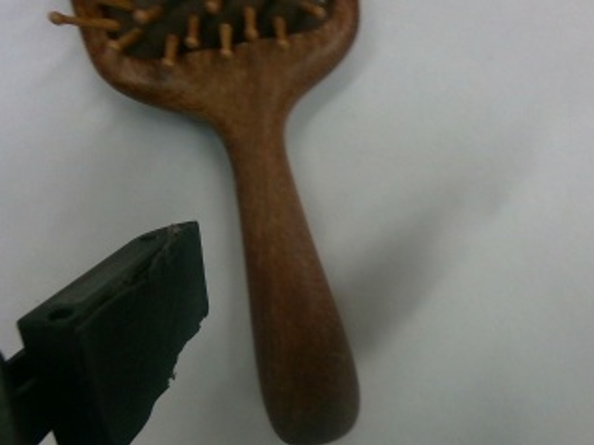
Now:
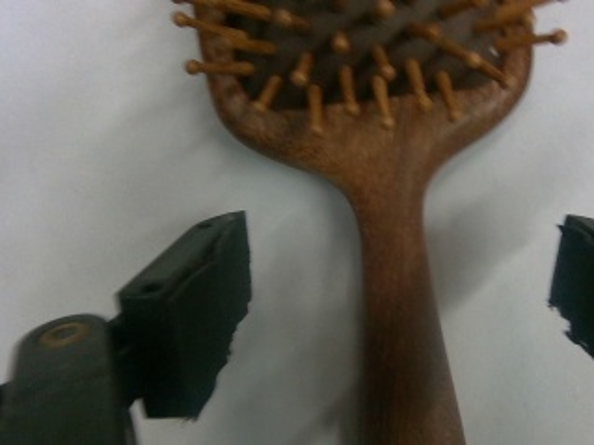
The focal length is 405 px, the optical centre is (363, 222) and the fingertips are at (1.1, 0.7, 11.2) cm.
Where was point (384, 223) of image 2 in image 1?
[246, 147]
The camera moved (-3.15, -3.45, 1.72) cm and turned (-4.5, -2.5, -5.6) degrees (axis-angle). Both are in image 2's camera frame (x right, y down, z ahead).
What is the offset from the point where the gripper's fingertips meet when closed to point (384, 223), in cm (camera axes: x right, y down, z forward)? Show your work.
In image 1: (246, 147)
Lens distortion: small
Without the rotation = (246, 147) rotated by (4.5, 2.5, 5.6) degrees = (272, 104)
Parallax in y = 104 − 223 = -119 px
Pixels from centre = 104 − 222 = -118 px
Depth = (focal length × move down − pixels from centre × move ahead) ÷ parallax = (405 × (-3.45) − (-118) × 1.72) ÷ (-119) = (-1397.25 − (-202.96)) ÷ (-119) = -1194.29 ÷ (-119) = 10.0 cm
Right of the camera = (x − centre x) × depth ÷ focal length = (384 − 363) × 10.0 ÷ 405 = 0.5 cm
Down from the camera = (y − centre y) × depth ÷ focal length = (223 − 222) × 10.0 ÷ 405 = 0.0 cm
Offset = (right, down, depth) − fingertips = (0.5, 0.0, 10.0) − (1.1, 0.7, 11.2) = (-0.6, -0.7, -1.2) cm
Between the fingers? yes
